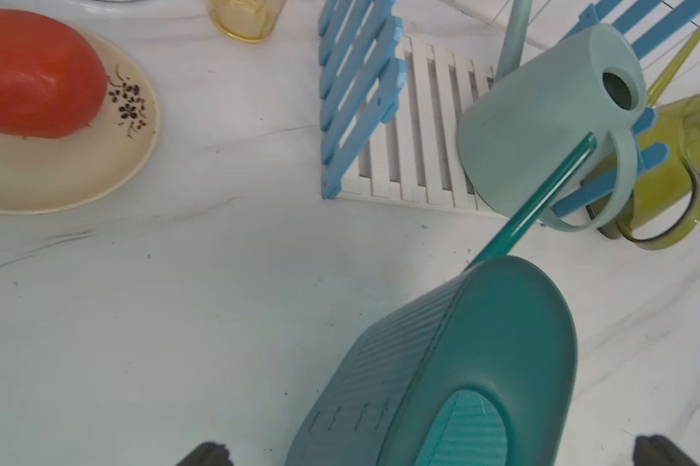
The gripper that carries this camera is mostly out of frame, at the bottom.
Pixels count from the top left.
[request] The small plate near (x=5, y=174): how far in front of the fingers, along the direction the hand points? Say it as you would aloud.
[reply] twenty centimetres
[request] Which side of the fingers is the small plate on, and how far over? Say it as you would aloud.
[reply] left by twenty-seven centimetres
